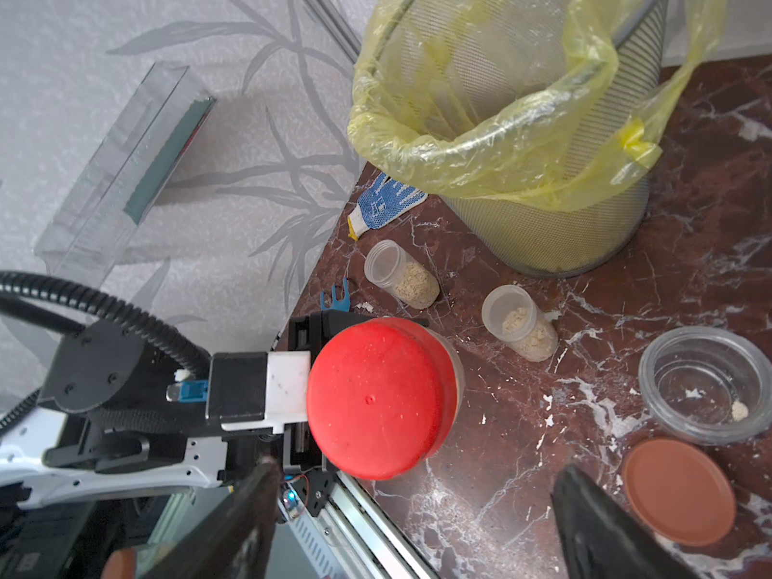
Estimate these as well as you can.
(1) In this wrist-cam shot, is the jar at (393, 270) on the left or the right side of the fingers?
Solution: left
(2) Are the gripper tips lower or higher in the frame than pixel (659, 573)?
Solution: higher
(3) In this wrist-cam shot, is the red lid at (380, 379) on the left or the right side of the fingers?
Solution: left
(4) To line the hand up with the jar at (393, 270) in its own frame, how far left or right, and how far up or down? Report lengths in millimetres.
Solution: left 31 mm, down 90 mm
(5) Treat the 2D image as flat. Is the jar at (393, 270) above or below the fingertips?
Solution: above
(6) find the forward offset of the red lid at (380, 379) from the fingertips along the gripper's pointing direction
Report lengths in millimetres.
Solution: 48 mm
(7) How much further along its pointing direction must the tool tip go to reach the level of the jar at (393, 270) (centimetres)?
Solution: 35.5 cm
